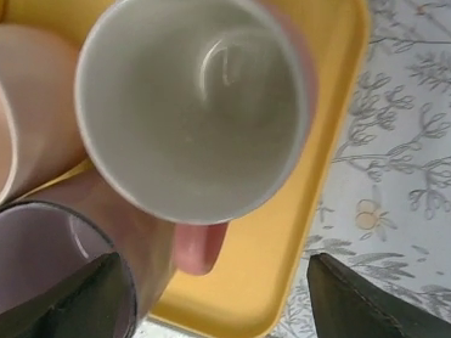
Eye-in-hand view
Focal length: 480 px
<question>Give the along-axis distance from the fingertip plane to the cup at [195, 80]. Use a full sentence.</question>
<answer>Moving straight along its axis, the tool tip reaches the level of the cup at [195, 80] after 11.6 cm.</answer>
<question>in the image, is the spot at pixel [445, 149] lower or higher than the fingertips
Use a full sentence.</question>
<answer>In the image, the spot at pixel [445, 149] appears higher than the fingertips.</answer>
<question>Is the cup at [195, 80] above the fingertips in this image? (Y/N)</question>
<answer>Y.</answer>
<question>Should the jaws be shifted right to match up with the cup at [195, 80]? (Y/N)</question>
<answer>N.</answer>
